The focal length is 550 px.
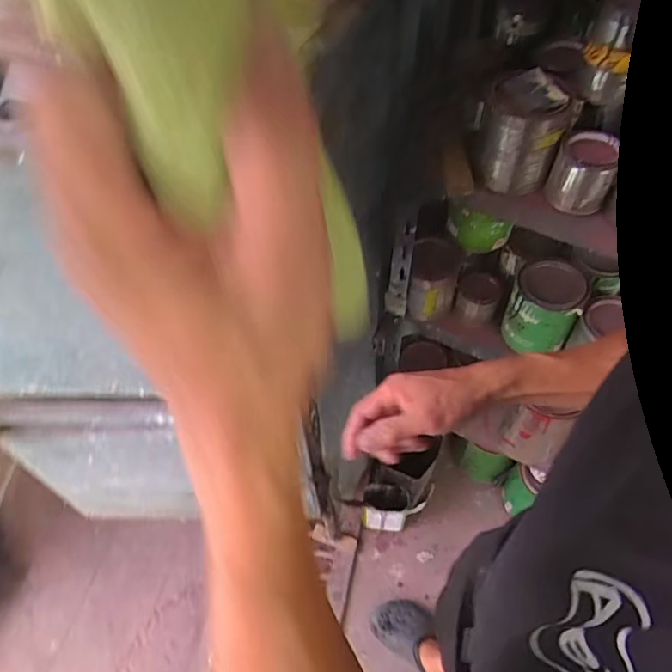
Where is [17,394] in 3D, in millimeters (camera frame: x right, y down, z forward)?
(-495, 90, 847)

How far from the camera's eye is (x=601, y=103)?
0.660 meters

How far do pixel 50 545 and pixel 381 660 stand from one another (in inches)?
36.66

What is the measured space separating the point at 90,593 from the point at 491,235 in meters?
1.339

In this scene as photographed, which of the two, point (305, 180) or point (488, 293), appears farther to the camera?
point (488, 293)

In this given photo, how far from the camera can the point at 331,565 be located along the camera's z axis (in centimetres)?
138.6

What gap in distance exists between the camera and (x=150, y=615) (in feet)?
4.595

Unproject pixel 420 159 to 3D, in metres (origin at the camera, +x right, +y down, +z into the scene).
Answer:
(0.121, -0.253, 0.782)

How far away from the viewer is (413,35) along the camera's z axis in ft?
2.121

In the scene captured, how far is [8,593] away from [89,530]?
0.257 m

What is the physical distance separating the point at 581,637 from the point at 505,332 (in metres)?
0.743

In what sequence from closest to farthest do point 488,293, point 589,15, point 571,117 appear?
point 571,117 → point 589,15 → point 488,293

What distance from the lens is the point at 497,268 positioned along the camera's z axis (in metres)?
1.002

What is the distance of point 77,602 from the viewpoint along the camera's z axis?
1.423 m

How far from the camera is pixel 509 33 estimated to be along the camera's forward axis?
744mm

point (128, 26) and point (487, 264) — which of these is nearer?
point (128, 26)

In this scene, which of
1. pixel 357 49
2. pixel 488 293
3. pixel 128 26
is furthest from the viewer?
pixel 488 293

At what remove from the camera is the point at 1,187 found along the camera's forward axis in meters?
0.536

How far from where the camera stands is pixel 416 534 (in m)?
1.493

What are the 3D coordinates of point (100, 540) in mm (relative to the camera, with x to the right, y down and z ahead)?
(-641, 555, 1483)

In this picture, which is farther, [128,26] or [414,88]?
[414,88]

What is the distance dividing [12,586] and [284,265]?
1707 millimetres

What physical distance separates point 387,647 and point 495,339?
0.820 metres
